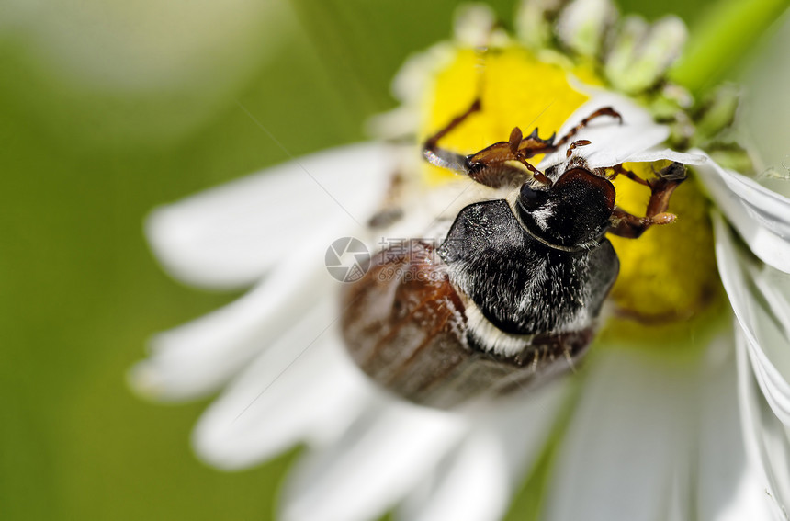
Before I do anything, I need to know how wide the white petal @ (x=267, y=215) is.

0.5 centimeters

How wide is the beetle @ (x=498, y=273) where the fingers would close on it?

1.1 centimeters

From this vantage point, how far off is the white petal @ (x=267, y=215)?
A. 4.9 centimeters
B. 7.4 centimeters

B

